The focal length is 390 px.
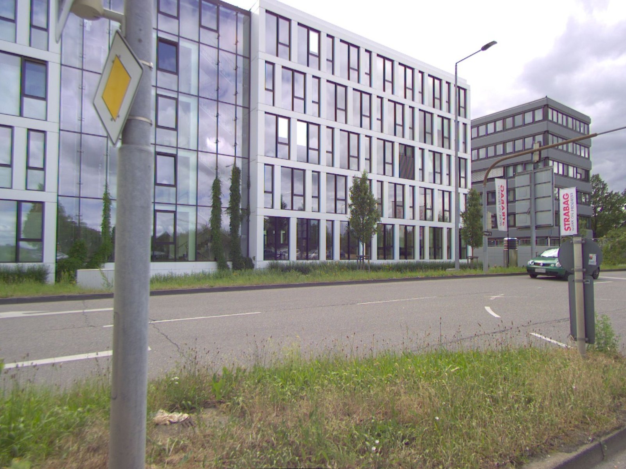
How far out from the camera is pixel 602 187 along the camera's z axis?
79414 mm

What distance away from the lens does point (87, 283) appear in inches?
442

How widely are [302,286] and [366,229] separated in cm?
1213

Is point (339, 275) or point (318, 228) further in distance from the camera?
point (318, 228)

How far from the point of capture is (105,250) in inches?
848

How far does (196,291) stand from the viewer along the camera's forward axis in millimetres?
10790

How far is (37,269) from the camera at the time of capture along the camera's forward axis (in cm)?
1801

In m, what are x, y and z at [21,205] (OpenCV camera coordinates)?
(-15.57, -1.47, 19.92)

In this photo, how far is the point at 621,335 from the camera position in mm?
6747

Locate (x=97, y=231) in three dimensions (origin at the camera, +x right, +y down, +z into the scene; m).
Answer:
(-12.98, -0.18, 22.62)

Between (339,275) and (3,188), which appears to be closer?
(339,275)

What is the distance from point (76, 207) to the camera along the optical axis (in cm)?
2085

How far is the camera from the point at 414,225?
35674mm

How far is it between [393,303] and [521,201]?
60.3 feet

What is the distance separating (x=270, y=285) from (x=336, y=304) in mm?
3614

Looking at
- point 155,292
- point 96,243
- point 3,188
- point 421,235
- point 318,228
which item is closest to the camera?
point 155,292

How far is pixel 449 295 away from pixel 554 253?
22.5 feet

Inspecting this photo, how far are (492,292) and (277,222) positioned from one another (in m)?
22.7

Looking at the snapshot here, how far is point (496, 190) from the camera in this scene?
31790 mm

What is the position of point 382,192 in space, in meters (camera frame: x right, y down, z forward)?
(5.97, -3.51, 33.44)

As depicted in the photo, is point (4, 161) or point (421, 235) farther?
point (421, 235)

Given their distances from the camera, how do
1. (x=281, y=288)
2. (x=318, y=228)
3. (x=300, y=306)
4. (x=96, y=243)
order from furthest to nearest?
(x=318, y=228)
(x=96, y=243)
(x=281, y=288)
(x=300, y=306)

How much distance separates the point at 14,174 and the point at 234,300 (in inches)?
638
